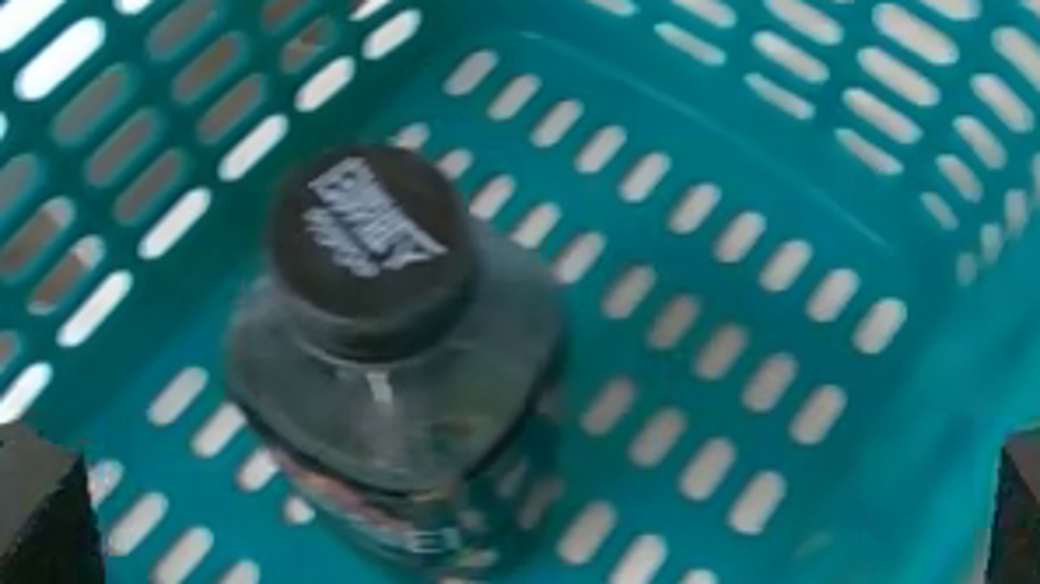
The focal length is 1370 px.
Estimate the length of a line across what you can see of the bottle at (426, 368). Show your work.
Physical size ≈ 6.5 cm
Opposite edges: (236, 308), (536, 403)
Size in pixels = √((536 - 236)² + (403 - 308)²) = 315 px
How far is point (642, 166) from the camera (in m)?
0.453
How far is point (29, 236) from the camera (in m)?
0.351
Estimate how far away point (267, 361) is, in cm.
27.7
